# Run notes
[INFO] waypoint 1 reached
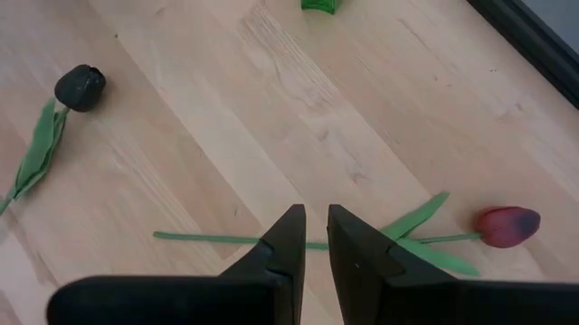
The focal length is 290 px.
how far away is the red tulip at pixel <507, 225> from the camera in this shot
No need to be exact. 9 inches
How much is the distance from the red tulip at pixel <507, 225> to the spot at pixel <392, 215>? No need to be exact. 4 inches
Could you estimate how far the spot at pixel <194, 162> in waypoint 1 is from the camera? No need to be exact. 11 inches
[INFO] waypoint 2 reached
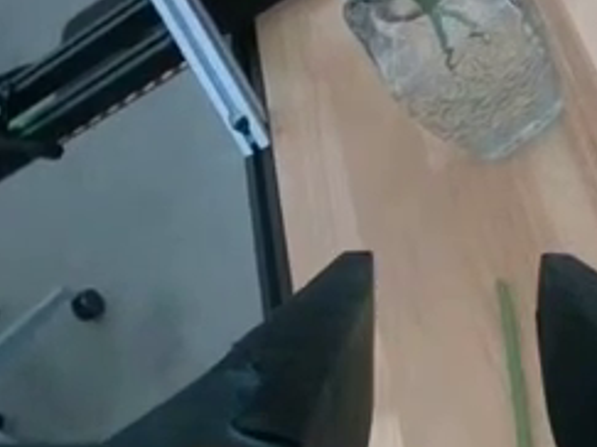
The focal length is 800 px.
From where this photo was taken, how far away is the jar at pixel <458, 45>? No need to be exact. 12 inches
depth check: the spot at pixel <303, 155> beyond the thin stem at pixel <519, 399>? yes
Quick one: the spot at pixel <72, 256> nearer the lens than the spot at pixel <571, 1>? no
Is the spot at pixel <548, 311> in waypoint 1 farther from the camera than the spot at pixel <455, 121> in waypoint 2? no
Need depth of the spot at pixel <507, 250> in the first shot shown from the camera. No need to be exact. 10 inches
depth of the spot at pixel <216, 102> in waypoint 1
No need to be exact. 12 inches
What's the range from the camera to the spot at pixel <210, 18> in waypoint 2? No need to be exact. 19 inches
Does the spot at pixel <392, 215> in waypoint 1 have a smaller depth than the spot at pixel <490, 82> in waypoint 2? yes
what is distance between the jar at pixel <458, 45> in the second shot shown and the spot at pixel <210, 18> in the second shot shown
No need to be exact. 9 inches
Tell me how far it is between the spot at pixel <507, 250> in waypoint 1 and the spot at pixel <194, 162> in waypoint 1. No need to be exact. 12 inches
